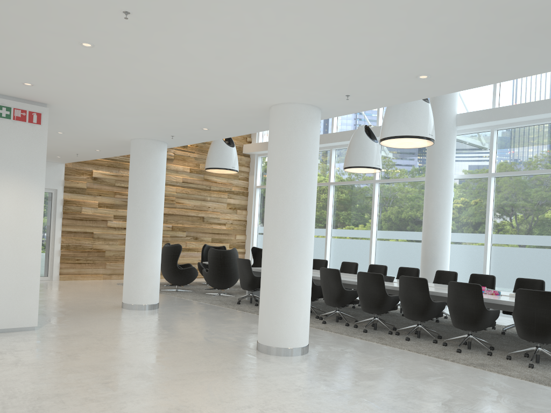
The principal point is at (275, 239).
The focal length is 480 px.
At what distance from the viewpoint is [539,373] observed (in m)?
5.62

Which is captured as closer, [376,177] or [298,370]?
[298,370]

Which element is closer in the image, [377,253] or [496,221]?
[496,221]

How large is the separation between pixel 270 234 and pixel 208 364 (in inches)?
67.9

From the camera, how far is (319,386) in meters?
4.71

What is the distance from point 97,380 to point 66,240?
9125mm

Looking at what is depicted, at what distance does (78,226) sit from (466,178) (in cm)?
1007

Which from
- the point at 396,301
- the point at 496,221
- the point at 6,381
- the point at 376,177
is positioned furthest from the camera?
the point at 376,177

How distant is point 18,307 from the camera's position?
251 inches

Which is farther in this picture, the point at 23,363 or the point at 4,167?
the point at 4,167

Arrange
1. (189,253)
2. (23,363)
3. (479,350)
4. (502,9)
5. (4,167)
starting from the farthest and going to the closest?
(189,253), (479,350), (4,167), (23,363), (502,9)

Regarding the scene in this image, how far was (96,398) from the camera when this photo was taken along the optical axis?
159 inches

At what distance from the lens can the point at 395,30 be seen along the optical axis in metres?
3.70

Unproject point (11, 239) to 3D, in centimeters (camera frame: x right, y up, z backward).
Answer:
(-348, 0, -628)

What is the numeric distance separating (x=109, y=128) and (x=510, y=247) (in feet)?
28.8

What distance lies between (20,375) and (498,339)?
22.2 ft

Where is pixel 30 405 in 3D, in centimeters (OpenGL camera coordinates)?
(-195, -132, -381)

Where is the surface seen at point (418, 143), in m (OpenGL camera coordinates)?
(2.31, 1.55, -7.73)

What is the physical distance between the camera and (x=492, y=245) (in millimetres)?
11061

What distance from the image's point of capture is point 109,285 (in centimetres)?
1219

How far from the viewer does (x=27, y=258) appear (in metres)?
6.41

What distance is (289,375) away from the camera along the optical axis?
16.5ft

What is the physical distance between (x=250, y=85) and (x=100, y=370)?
340cm
